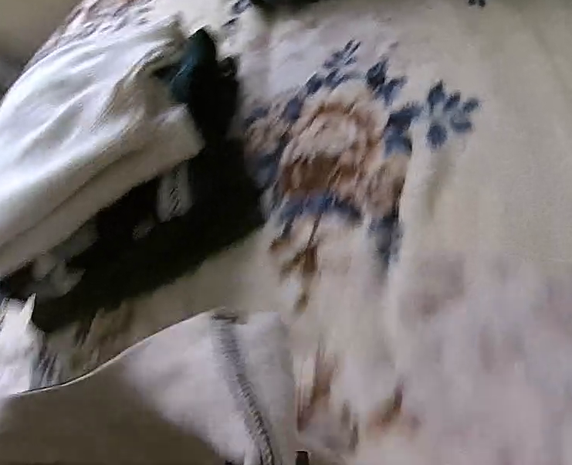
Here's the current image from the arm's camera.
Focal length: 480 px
The estimated depth of pixel (79,86) from the camera is 17 in.
Comparing how far pixel (60,246) and pixel (313,319) are from the camera, the nearer is pixel (313,319).
Between pixel (130,188) and pixel (313,319), the distance is 8 in.
The distance between the lens and pixel (562,185) is 10 in.
The camera sees pixel (130,188) at a depth of 16 in.
Seen from the camera, pixel (420,317) lies at a depth of 11 in.
A string stretched from pixel (452,115) to pixel (60,246) would measure 14 in.
